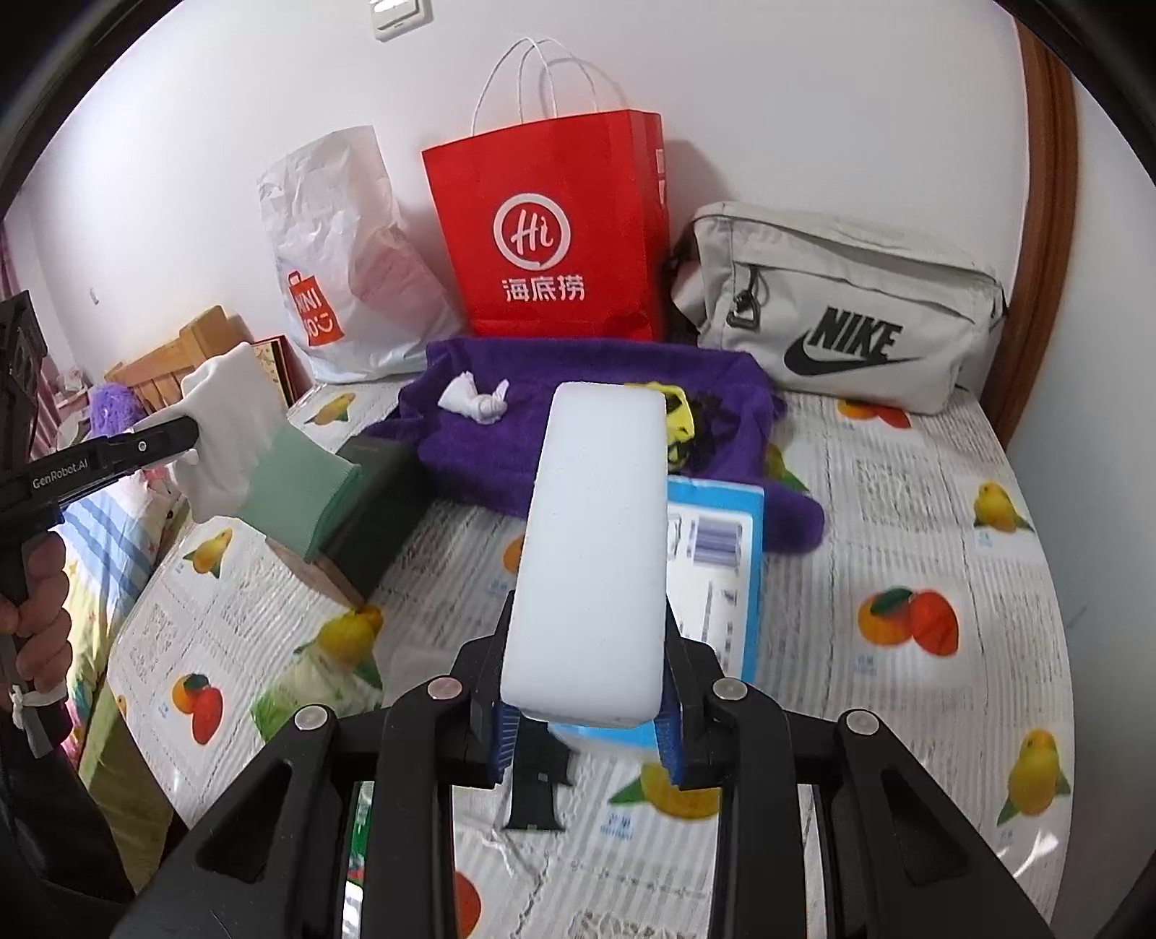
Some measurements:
Prompt: Let's figure out how wide the white sponge block seen at (587, 620) is.
Response: About 0.029 metres.

Prompt: Can you tell how far the white sponge block seen at (587, 620) is from the camera?
Response: About 0.080 metres.

Prompt: Find the distance between the purple towel seen at (503, 451) and the camera.
Response: About 0.386 metres.

